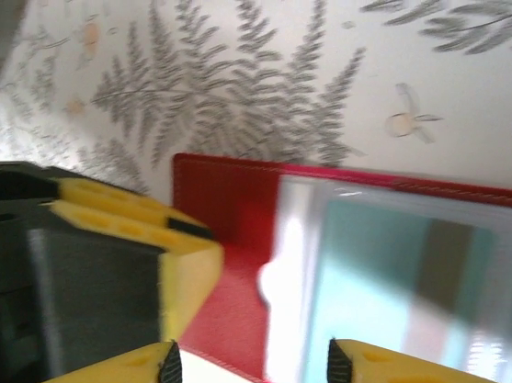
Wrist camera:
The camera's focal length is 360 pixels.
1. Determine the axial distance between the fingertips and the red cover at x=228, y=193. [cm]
8.5 cm
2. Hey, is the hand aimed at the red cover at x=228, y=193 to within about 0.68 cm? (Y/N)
N
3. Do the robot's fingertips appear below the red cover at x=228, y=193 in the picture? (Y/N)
Y
